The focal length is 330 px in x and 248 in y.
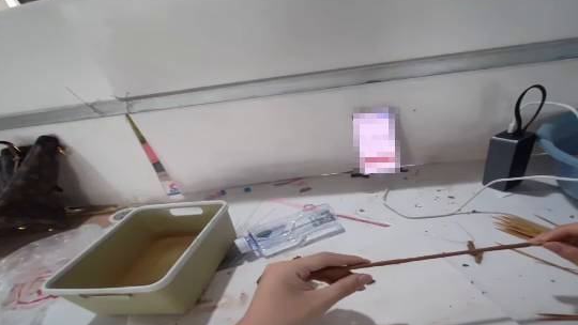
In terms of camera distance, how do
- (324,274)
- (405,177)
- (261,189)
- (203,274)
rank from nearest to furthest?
(324,274) < (203,274) < (405,177) < (261,189)

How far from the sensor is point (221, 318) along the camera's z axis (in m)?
0.40

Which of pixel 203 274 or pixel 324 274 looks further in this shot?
pixel 203 274

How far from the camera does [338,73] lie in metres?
0.68

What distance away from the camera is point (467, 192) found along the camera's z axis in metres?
0.63

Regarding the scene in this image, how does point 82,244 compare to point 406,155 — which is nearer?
point 82,244

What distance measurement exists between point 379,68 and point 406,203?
1.050ft

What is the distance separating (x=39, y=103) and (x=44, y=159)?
0.17 meters

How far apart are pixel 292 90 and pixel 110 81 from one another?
13.78 inches

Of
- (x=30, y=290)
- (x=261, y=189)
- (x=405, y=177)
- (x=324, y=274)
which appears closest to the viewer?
(x=324, y=274)

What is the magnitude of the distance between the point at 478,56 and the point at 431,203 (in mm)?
333

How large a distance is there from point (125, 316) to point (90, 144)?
0.56 m

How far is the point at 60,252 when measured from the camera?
552 mm

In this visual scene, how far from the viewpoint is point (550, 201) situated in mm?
554

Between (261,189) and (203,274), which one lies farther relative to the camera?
(261,189)

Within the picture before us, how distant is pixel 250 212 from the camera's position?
0.71 meters

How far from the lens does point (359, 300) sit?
38.6 centimetres

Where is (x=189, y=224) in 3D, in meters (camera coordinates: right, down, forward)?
(-0.194, 0.163, 0.645)

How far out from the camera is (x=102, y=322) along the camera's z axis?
1.476ft

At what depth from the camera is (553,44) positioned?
0.58 meters

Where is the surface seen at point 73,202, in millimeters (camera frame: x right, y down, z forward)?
(-609, 158, 980)

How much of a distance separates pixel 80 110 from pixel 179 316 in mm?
595

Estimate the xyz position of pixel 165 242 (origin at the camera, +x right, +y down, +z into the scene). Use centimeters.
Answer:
(-24.0, 20.6, 63.3)
